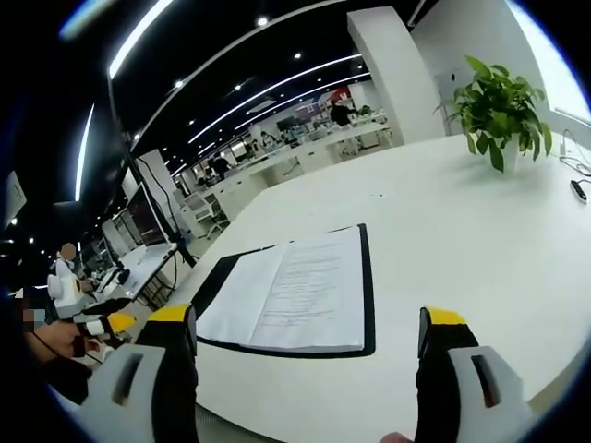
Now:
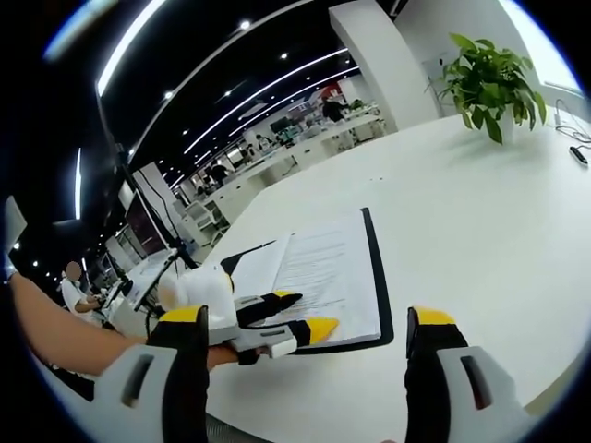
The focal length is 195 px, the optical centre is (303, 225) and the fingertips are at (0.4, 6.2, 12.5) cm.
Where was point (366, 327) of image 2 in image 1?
[351, 338]
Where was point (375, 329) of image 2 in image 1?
[359, 341]
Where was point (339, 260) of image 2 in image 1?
[333, 273]
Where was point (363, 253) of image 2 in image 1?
[355, 268]
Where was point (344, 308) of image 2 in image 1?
[332, 319]
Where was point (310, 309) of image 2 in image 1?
[301, 317]
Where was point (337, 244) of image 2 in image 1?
[332, 257]
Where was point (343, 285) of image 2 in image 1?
[333, 297]
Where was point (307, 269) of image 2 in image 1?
[301, 278]
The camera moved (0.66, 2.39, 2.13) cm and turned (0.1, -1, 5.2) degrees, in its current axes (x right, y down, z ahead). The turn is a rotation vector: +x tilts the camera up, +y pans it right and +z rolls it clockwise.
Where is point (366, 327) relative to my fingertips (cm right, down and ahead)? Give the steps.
Match in image 1: (351, 338)
Lens distortion: too large to triangulate
Depth by eye ≈ 20.1 cm
Right of the camera ≈ 7.5 cm
Down from the camera ≈ 12.1 cm
Offset = (right, down, depth) - fingertips = (7.5, 12.1, 20.1) - (0.4, 6.2, 12.5) = (7.1, 5.9, 7.6) cm
Between the fingers? no
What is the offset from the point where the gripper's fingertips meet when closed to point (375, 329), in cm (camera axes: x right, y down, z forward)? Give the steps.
Match in image 1: (359, 341)
Lens distortion: too large to triangulate
Depth by eye ≈ 19.2 cm
Right of the camera ≈ 8.3 cm
Down from the camera ≈ 12.1 cm
Offset = (right, down, depth) - fingertips = (8.3, 12.1, 19.2) - (0.4, 6.2, 12.5) = (7.9, 5.9, 6.7) cm
Between the fingers? no
